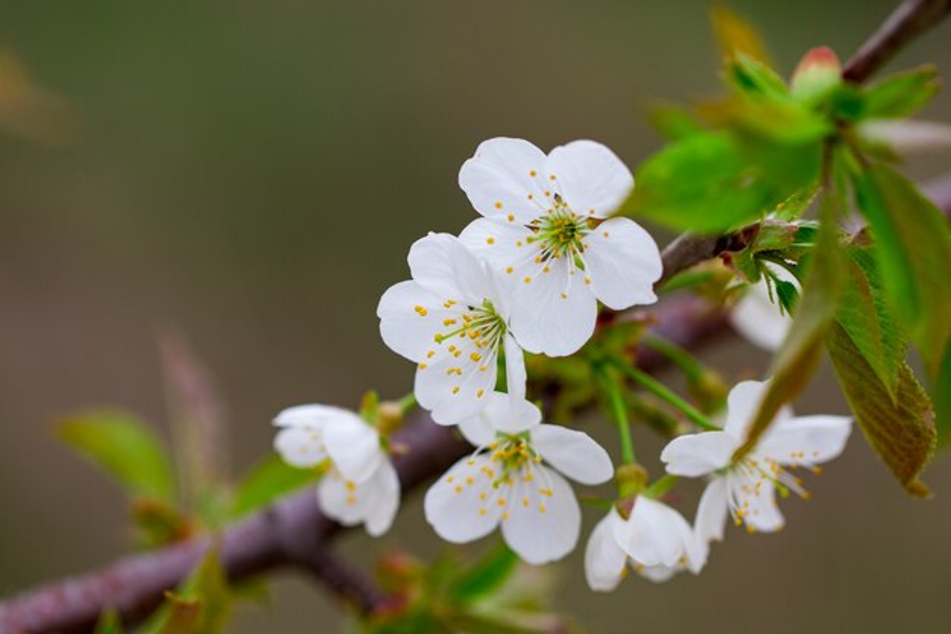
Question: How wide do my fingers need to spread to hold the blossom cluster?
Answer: 6 cm

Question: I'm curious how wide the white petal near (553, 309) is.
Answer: 1 cm

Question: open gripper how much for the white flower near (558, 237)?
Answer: 3 cm

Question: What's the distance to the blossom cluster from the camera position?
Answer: 22 cm

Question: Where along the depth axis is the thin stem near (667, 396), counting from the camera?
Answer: 24 cm

